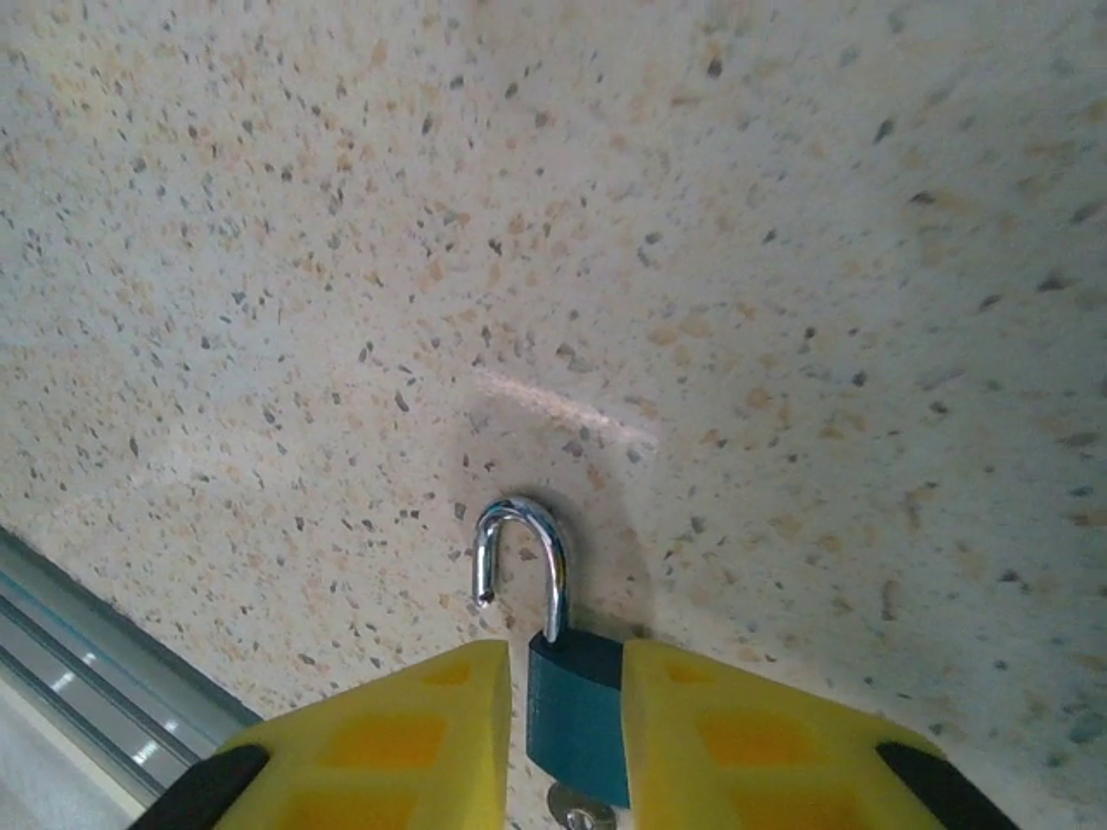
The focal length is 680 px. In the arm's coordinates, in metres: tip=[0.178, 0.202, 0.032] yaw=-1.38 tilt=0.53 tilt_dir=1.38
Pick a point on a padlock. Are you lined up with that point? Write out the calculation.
Padlock: pixel (575, 716)
Spot straight below the gripper: (632, 597)
Gap right in the image ≈ -0.006 m
Gap up in the image ≈ -0.018 m
Image right, in the arm's axes = (cos(yaw), sin(yaw)) = (cos(-1.38), sin(-1.38)) = (0.190, -0.982)
Image up, in the arm's axes = (-sin(yaw), cos(yaw)) = (0.982, 0.190)
Move = gap right × image right + gap up × image up = -0.006 × (0.190, -0.982) + (-0.018) × (0.982, 0.190) = (-0.019, 0.002) m
Target = tip + move = (0.178, 0.202) + (-0.019, 0.002) = (0.159, 0.204) m
Distance to move = √((-0.019)² + 0.002²) = 0.019 m
Lined up (within 0.02 m)? 0.019 < 0.02, so yes
